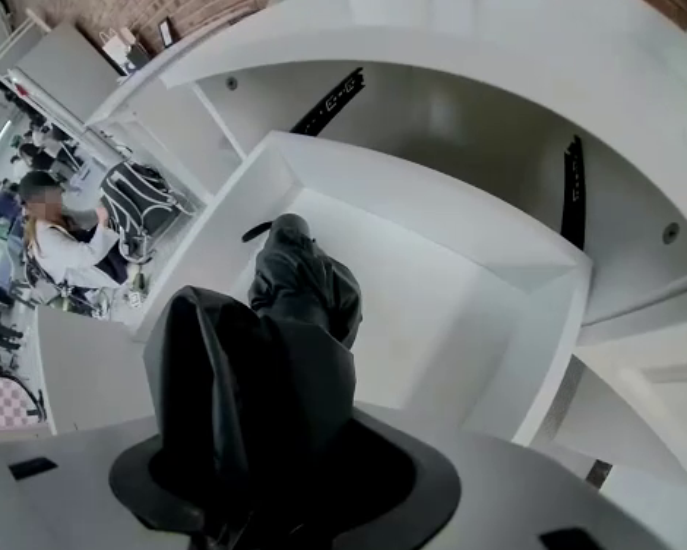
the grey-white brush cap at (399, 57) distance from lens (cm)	Not in view.
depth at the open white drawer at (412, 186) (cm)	19.5
